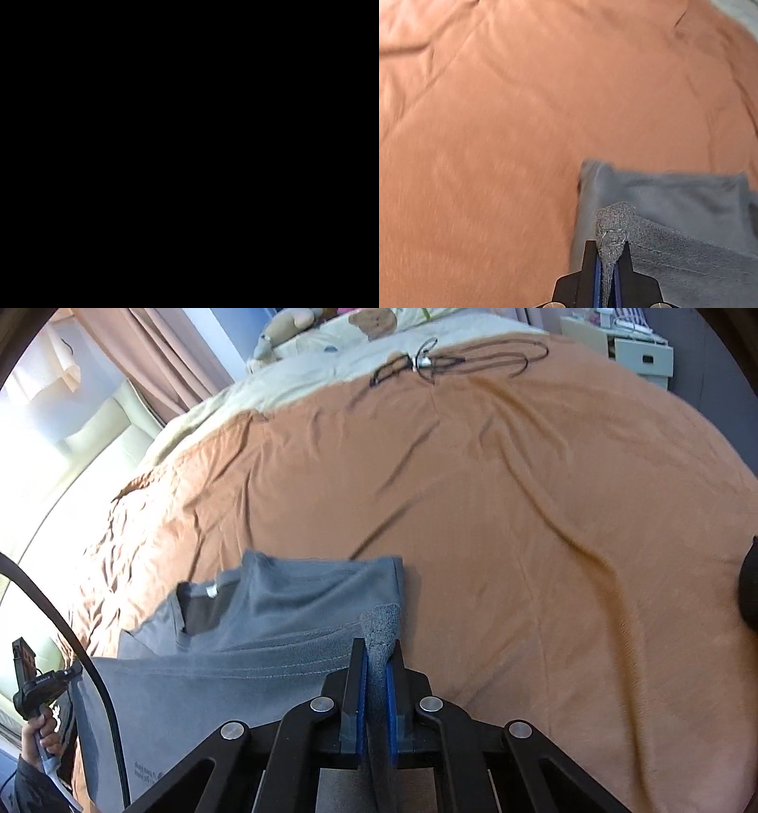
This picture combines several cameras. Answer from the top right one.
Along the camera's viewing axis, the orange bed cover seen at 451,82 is 26.0 centimetres out.
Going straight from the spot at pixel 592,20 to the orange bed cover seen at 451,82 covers 20.7 centimetres.
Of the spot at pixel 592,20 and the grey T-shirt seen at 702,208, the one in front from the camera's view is the grey T-shirt seen at 702,208.
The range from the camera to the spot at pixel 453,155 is 22.2 centimetres.
